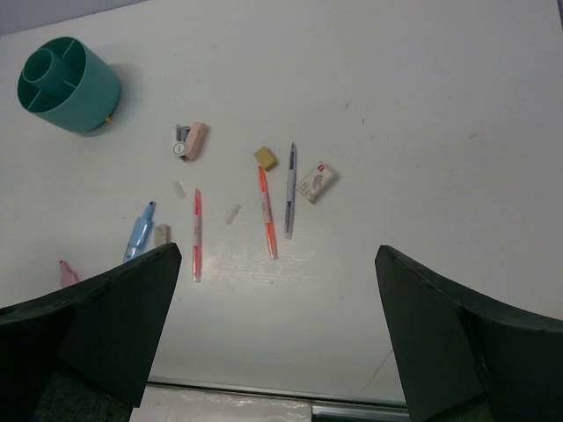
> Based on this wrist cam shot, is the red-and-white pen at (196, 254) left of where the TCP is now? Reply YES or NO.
YES
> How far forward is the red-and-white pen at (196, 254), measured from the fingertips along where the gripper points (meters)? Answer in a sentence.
The fingertips would draw level with the red-and-white pen at (196, 254) after a forward move of 0.202 m.
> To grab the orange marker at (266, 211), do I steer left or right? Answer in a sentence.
From the hand's current position, the orange marker at (266, 211) is to the left.
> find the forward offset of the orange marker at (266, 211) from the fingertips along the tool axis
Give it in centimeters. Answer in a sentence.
Along the tool axis, the orange marker at (266, 211) sits beyond the tool tip by 24.2 cm.
